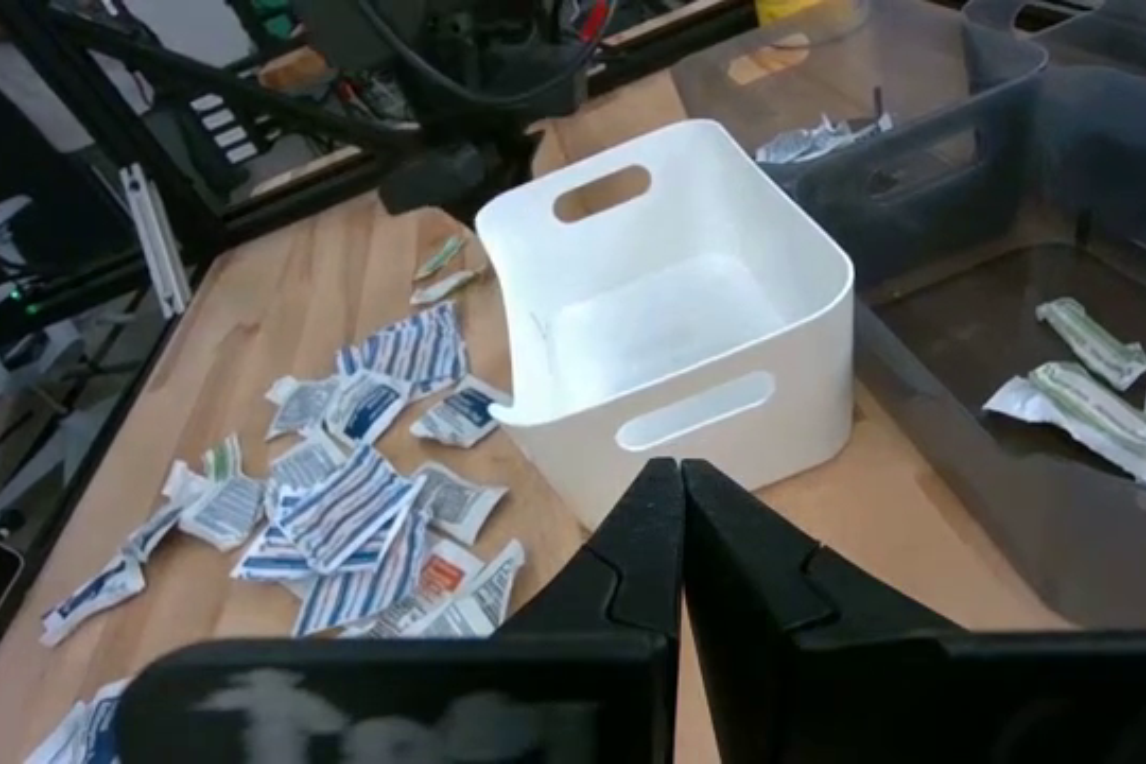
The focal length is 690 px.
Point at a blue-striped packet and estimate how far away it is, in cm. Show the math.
Location: (355, 506)
Edges: (299, 547), (402, 476)
Apparent span = √((402 - 299)² + (547 - 476)²) = 125 px
Physical span ≈ 5.8 cm
Depth = focal length × physical span / apparent span = 690 × 5.8 / 125 = 32.0 cm
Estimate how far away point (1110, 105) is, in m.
0.272
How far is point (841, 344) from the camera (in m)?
0.238
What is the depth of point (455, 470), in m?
0.349
